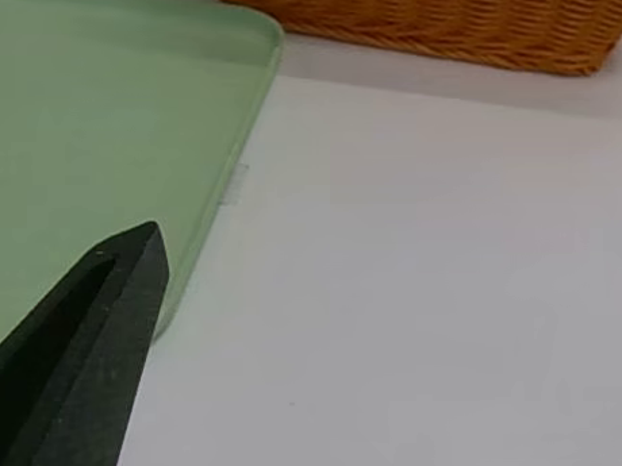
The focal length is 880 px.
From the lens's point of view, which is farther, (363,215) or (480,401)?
(363,215)

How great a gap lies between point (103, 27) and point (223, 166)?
0.492 feet

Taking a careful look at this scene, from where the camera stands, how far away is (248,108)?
455 millimetres

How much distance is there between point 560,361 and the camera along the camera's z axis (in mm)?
330

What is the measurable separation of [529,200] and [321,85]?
13.6 centimetres

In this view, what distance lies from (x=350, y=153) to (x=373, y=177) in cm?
2.2

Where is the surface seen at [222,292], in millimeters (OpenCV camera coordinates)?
(-34, 24, 357)

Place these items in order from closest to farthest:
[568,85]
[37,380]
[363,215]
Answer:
[37,380] < [363,215] < [568,85]

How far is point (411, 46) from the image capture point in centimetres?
50.8

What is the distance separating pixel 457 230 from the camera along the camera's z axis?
39.2 centimetres

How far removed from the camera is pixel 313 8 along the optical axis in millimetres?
505

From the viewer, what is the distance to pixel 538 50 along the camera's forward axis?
48.8 cm

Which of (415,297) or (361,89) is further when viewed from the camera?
(361,89)

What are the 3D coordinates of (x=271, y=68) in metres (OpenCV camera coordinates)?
(-0.019, -0.087, 0.480)

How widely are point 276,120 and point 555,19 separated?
0.519ft

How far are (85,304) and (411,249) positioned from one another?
280 mm

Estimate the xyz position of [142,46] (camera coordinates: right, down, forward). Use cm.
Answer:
(-8.9, -10.0, 50.1)

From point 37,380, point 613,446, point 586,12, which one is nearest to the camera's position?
point 37,380

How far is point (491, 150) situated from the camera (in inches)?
17.40

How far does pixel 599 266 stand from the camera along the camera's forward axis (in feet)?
1.23

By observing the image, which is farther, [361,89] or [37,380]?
[361,89]

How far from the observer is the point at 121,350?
4.43 inches

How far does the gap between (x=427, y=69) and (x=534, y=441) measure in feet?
0.85
